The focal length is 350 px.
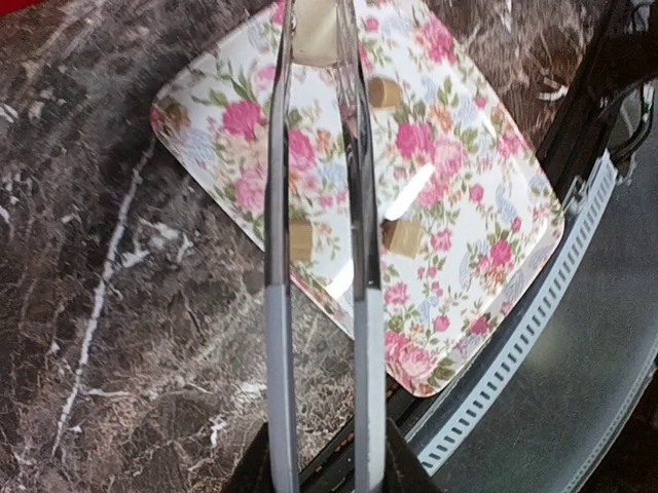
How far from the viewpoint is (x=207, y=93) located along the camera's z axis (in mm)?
205

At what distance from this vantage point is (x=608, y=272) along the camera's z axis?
323mm

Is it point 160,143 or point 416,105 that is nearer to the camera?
point 160,143

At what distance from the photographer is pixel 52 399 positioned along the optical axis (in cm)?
20.0

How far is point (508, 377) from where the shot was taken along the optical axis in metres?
0.296

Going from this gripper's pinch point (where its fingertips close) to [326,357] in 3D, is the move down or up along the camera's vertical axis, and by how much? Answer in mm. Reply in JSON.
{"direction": "down", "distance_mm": 26}

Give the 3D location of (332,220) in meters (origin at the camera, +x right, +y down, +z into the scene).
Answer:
(0.008, -0.018, 0.234)

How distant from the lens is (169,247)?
21.4 centimetres

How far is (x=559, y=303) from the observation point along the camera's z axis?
0.302 m

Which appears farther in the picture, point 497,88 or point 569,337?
point 569,337

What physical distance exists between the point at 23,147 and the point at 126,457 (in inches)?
9.73

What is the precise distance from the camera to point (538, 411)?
31.7 cm

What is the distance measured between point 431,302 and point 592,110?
300 millimetres

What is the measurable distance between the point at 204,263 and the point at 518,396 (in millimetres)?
326

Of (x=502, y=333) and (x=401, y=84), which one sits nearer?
(x=401, y=84)

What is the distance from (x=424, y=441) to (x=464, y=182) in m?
0.229

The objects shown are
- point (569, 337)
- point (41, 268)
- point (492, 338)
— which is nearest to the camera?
point (41, 268)

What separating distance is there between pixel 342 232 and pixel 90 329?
0.620ft

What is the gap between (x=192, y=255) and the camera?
218 millimetres

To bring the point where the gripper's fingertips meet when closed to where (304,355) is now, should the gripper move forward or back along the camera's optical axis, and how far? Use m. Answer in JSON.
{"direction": "forward", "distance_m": 0.152}

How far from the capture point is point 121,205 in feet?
0.664

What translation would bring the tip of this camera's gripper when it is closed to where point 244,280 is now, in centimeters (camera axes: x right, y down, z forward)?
(-5.2, -3.2, 13.6)

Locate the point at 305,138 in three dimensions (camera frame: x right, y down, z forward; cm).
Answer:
(-0.9, -7.2, 22.3)

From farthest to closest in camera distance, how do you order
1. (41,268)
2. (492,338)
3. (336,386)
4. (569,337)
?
(569,337), (492,338), (336,386), (41,268)

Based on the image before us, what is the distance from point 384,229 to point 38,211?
0.796 feet

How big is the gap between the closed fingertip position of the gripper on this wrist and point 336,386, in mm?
169

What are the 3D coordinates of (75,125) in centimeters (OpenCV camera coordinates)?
(-16.3, -8.1, 18.7)
